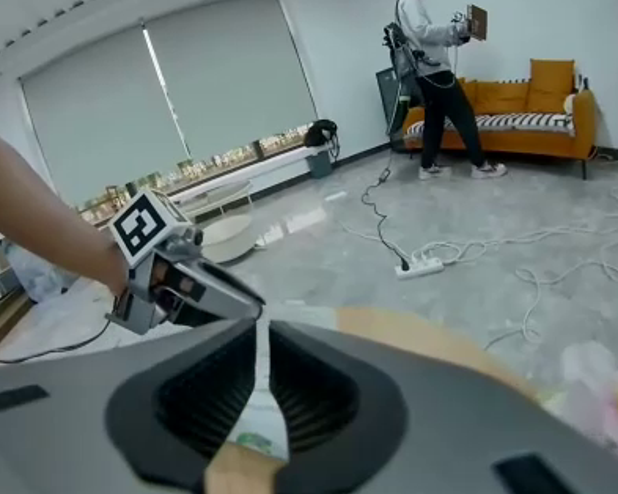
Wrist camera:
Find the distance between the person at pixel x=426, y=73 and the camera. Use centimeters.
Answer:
140.4cm
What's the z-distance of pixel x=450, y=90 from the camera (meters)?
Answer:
1.422m
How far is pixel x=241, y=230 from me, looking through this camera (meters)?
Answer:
1.495m
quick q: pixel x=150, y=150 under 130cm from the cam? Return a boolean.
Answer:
false
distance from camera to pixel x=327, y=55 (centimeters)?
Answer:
249.9cm
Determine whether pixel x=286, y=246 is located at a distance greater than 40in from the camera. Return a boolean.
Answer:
true
